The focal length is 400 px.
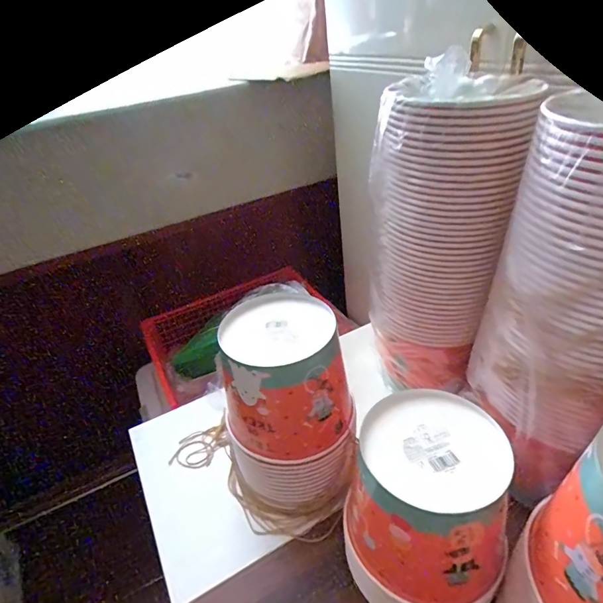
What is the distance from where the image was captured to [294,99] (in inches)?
43.12

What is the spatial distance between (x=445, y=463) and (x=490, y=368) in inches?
5.46

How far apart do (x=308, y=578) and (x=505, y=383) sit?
30.5 cm

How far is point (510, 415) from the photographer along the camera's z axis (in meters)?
0.433

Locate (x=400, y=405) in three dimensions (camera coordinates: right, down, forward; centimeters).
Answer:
(10.1, 10.6, 41.1)

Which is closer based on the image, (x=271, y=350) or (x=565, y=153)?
(x=565, y=153)

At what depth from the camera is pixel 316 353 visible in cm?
40.5

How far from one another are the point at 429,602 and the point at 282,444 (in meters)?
0.195

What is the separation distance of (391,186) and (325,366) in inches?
9.53

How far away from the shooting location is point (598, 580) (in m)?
0.262

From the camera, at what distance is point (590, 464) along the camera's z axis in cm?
28.0

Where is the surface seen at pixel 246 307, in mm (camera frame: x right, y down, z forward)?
(-67, 8, 488)

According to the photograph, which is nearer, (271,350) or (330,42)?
(271,350)

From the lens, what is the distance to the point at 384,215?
53.6 cm

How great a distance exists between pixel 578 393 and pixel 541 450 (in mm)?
79

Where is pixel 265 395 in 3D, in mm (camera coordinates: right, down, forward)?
(-37, 97, 414)

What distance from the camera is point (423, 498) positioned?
0.324m

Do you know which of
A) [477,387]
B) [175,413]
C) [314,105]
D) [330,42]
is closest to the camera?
[477,387]

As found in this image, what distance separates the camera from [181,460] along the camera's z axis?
58.1 centimetres

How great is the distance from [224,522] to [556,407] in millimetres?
401

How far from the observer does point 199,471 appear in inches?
22.43

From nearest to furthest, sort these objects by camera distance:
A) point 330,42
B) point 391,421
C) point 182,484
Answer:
point 391,421
point 182,484
point 330,42

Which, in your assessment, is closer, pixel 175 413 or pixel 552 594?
pixel 552 594
